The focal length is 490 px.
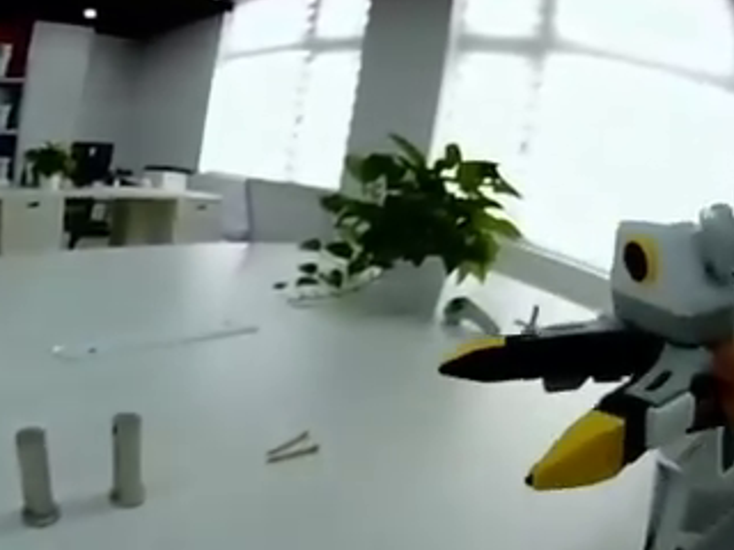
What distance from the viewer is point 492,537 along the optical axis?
33.8cm

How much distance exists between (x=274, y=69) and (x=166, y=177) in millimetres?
1247

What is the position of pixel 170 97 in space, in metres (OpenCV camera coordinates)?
(-1.876, -1.918, 4.520)

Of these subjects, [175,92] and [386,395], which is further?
[175,92]

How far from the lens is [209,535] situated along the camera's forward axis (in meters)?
0.269

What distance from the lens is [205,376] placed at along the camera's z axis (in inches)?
19.51

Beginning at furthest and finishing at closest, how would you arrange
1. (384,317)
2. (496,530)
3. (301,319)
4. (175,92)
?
(175,92) > (384,317) > (301,319) > (496,530)

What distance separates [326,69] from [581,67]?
182.9 cm

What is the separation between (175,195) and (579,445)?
3229 millimetres

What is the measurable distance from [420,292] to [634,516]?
0.676m

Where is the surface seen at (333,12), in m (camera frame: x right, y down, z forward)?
(-0.140, -2.027, 3.360)

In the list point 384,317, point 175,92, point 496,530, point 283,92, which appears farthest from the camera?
point 175,92

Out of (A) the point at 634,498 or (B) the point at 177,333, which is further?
(B) the point at 177,333

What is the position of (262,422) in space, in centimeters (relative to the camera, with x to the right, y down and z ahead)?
(-9.6, 13.7, 43.0)

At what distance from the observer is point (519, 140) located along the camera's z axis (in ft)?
8.449

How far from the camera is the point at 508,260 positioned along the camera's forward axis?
260.6cm

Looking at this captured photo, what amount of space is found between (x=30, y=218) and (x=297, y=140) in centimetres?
198.2

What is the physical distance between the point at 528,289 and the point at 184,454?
1733 millimetres

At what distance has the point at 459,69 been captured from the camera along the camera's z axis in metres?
2.752

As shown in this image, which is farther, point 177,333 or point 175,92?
point 175,92

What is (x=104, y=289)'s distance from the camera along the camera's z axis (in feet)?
2.364

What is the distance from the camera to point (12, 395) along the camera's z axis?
357 mm

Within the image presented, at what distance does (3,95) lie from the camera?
142.71 inches
